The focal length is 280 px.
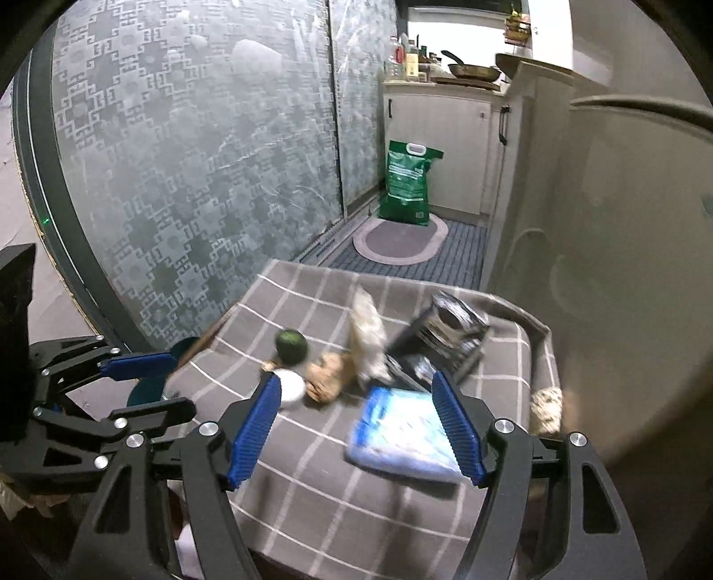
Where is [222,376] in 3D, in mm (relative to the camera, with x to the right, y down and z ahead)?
(-111, 63, 204)

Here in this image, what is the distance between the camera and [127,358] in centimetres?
13.6

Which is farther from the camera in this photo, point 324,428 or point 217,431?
point 324,428

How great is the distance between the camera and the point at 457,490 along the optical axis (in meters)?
0.13

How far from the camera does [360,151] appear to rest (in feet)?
3.87

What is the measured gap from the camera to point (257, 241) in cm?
73.5

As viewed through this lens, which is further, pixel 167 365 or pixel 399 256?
pixel 399 256

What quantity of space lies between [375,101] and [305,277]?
1.32 meters

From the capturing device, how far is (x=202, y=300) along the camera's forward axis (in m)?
0.61

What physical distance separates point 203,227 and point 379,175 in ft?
3.81

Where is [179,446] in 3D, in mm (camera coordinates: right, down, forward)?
(-57, 47, 66)

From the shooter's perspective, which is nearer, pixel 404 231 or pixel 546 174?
pixel 546 174

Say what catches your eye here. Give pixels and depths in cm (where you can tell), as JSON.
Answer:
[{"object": "white round lid", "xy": [291, 388], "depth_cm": 19.0}, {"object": "crumpled brown paper ball", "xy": [327, 372], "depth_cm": 19.3}, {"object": "dark green round fruit", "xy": [291, 345], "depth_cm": 21.7}, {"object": "blue-white tissue pack", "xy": [401, 435], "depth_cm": 14.4}, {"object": "wall", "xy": [552, 33]}, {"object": "black foil packet", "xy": [449, 338], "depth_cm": 19.2}]

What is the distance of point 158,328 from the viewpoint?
19.69 inches

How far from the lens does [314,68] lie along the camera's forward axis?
0.65 meters

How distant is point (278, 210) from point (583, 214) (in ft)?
2.52

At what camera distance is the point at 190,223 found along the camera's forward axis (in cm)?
51.5

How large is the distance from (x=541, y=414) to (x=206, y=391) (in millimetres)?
264
